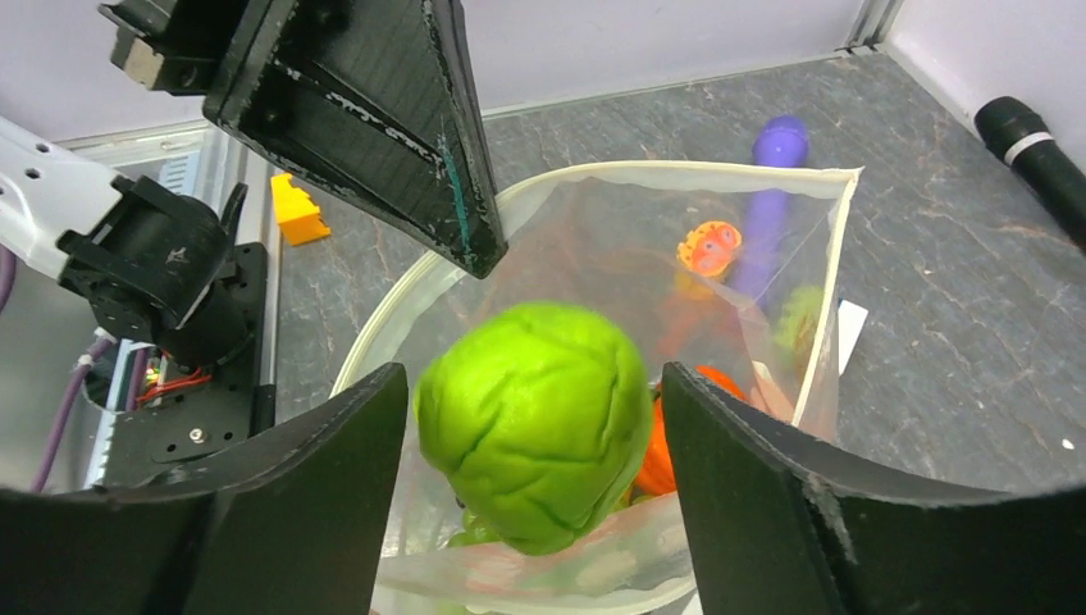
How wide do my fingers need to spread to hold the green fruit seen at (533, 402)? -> About 60 mm.
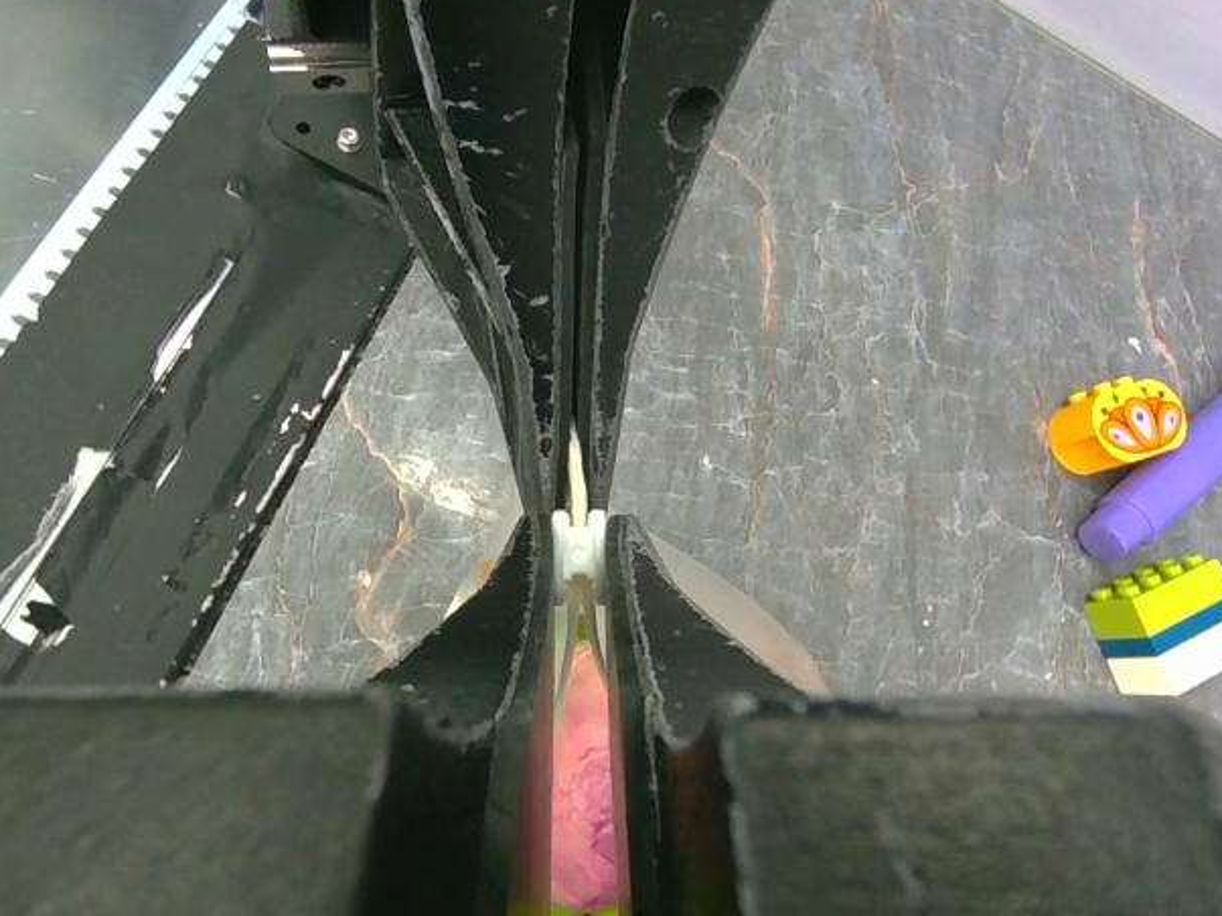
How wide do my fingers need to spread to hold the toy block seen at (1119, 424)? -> About 44 mm.
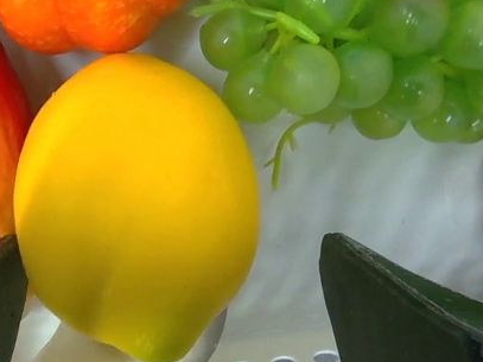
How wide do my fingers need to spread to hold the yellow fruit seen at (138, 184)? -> About 61 mm.
